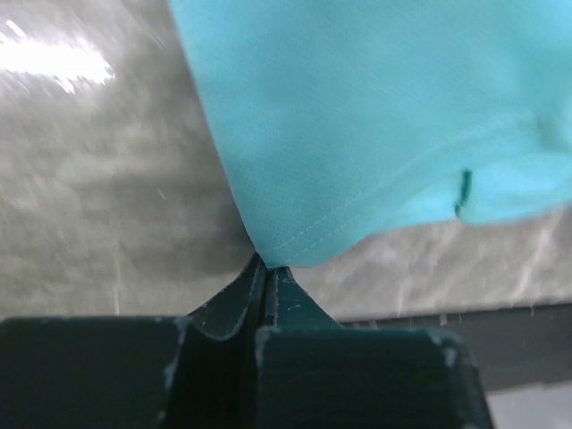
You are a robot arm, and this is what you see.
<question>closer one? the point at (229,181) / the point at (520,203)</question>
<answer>the point at (229,181)</answer>
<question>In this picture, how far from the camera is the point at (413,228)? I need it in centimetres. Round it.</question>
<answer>17 centimetres</answer>
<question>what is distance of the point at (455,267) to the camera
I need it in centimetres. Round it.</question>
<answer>20 centimetres</answer>
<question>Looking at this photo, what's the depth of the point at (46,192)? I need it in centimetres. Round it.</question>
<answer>12 centimetres</answer>
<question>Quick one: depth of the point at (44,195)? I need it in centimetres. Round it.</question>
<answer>12 centimetres</answer>
